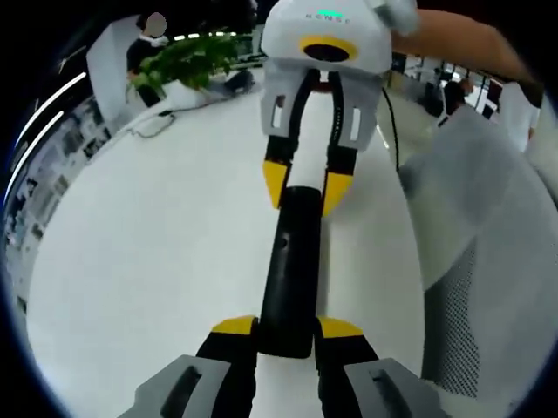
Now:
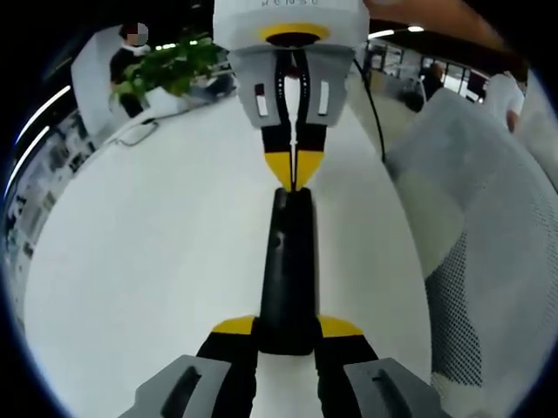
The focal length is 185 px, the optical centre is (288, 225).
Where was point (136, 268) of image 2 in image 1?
[149, 263]
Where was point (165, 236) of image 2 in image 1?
[179, 234]
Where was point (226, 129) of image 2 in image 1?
[243, 127]
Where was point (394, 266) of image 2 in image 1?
[397, 280]
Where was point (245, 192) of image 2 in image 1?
[259, 196]
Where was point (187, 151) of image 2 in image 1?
[204, 148]
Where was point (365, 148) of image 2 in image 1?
[381, 157]
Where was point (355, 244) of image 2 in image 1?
[362, 256]
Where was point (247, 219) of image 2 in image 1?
[260, 224]
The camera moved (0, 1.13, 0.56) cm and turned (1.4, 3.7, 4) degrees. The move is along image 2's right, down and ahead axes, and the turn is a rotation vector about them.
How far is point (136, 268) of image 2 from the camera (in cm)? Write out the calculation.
Match in image 1: (149, 263)
Lens distortion: too large to triangulate
Depth by eye ≈ 14.4 cm
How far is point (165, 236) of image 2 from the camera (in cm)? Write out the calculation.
Match in image 1: (179, 234)
Lens distortion: too large to triangulate
Depth by eye ≈ 16.8 cm
